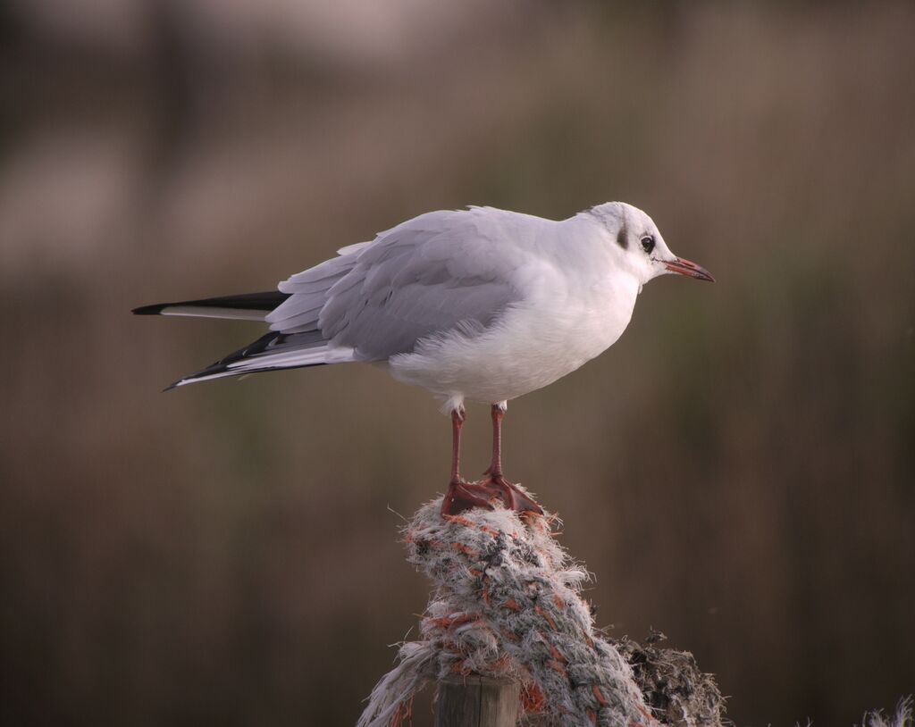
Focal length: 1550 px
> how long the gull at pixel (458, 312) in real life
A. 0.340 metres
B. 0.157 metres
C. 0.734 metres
A
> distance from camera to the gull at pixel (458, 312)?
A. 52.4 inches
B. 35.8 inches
B
